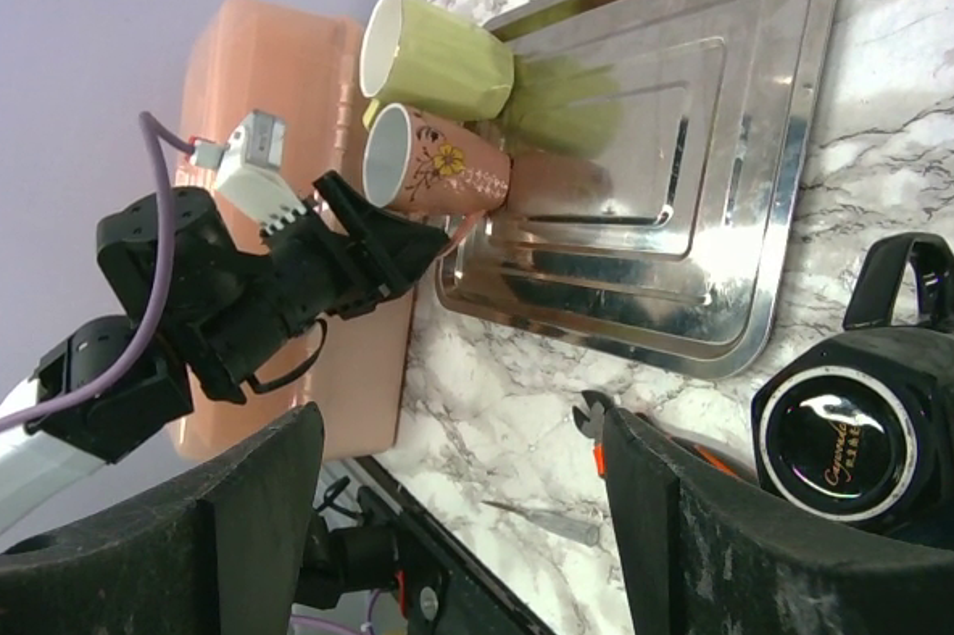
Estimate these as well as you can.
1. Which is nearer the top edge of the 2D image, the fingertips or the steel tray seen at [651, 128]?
the steel tray seen at [651, 128]
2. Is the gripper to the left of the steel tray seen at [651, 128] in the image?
yep
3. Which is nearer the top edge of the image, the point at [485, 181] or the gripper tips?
the point at [485, 181]
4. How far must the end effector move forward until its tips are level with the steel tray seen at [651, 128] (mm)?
282mm
